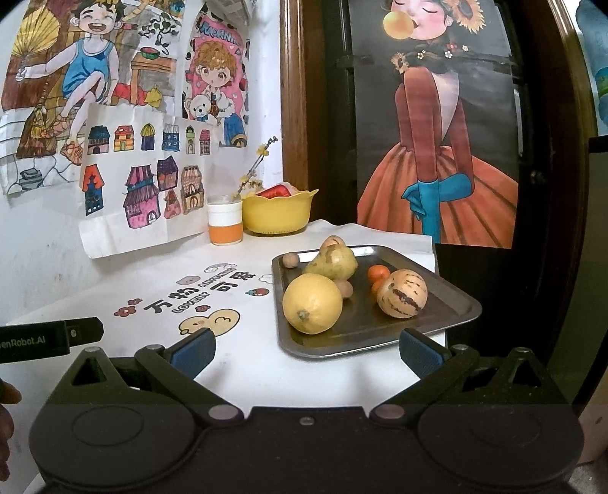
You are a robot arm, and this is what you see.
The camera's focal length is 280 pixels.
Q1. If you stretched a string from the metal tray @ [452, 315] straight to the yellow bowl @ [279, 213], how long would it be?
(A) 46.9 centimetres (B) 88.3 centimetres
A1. (A) 46.9 centimetres

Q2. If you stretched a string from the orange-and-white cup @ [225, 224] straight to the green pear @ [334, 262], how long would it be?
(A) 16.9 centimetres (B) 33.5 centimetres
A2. (B) 33.5 centimetres

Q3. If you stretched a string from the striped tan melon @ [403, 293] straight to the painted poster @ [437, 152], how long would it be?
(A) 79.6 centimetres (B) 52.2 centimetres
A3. (A) 79.6 centimetres

